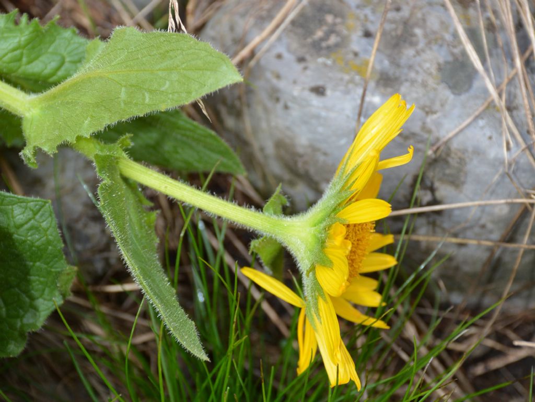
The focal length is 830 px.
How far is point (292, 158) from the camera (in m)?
0.200
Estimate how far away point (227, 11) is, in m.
0.210
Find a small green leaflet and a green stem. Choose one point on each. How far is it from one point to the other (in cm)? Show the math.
Small green leaflet: at (125, 86), depth ≈ 16.0 cm
Green stem: at (214, 203), depth ≈ 16.1 cm
Offset in the image plane ≈ 2.8 cm
Depth offset = 16.1 - 16.0 = 0.1 cm
Straight-line distance = √(offset in the image plane² + depth offset²) = √(2.8² + 0.1²) = 2.8 cm
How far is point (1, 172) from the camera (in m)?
0.206
